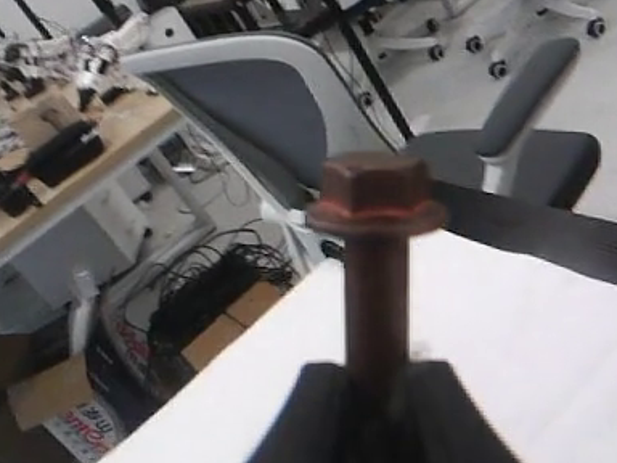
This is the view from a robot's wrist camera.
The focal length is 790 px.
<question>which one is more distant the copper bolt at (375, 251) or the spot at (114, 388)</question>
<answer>Looks like the spot at (114, 388).</answer>
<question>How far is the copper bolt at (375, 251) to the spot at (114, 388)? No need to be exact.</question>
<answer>Looks like 7 ft.</answer>
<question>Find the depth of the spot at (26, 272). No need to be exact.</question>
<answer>Close to 10 ft.</answer>
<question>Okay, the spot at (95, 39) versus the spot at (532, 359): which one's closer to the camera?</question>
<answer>I'd say the spot at (532, 359).</answer>
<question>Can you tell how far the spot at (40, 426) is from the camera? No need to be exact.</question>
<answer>Looks like 7 ft.</answer>
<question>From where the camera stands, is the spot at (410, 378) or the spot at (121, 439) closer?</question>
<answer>The spot at (410, 378) is closer to the camera.</answer>
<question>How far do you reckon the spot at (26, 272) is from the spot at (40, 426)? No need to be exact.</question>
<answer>Approximately 3 ft.</answer>
